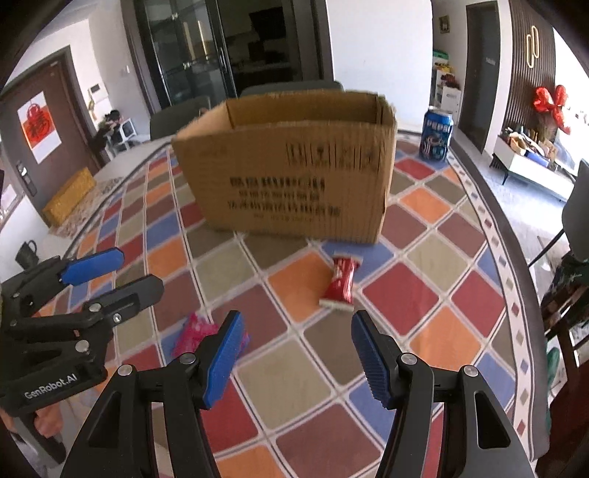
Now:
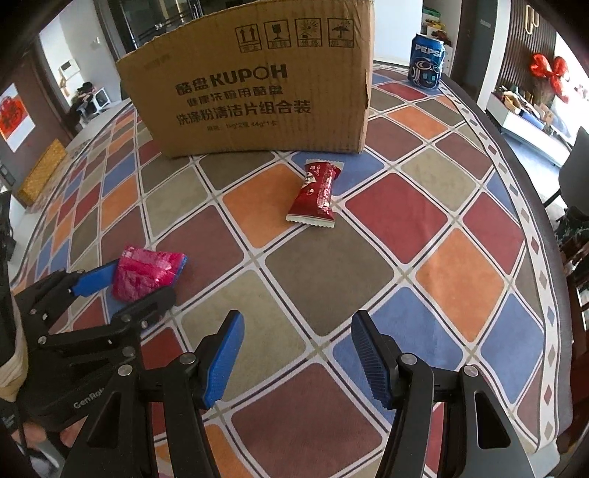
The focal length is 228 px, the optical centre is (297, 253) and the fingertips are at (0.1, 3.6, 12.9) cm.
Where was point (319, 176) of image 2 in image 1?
[345, 271]
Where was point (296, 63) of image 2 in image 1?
[332, 179]
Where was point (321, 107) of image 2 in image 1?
[348, 213]
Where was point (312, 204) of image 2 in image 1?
[339, 293]
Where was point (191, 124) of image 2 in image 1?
[240, 209]
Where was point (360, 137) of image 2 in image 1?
[377, 234]
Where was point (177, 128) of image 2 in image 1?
[226, 209]
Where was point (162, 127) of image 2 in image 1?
[211, 204]
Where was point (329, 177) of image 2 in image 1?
[351, 271]
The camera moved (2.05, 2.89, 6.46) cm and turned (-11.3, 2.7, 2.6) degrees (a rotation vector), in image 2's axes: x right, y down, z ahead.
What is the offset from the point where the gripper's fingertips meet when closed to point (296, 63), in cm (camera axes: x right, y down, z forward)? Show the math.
In image 1: (332, 179)
Lens distortion: too large to triangulate
Estimated depth: about 12.2 cm
Right of the camera: about -0.1 cm
Down from the camera: about -13.8 cm
From the fingertips = (right, down, depth) - fingertips = (-0.1, -13.8, 12.2) - (0.1, 3.6, 12.9) = (-0.2, -17.4, -0.7) cm
Would closing now pinch that exact spot? no
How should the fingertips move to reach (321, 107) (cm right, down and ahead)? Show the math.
In image 1: (348, 213)
Lens distortion: too large to triangulate
Estimated depth: about 15.7 cm
Right of the camera: about 1.9 cm
Down from the camera: about -11.9 cm
From the fingertips = (right, down, depth) - fingertips = (1.9, -11.9, 15.7) - (0.1, 3.6, 12.9) = (1.8, -15.5, 2.8) cm
Would closing now pinch that exact spot? no
